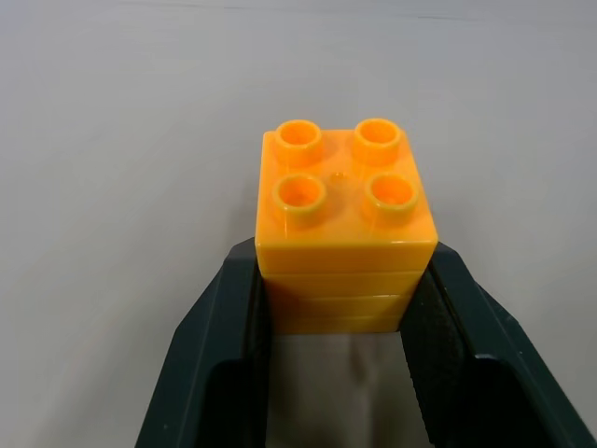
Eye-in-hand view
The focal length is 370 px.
approx. length of the cube:
5 centimetres.
width of the cube in scene:
3 centimetres.
the cube depth value:
7 centimetres.
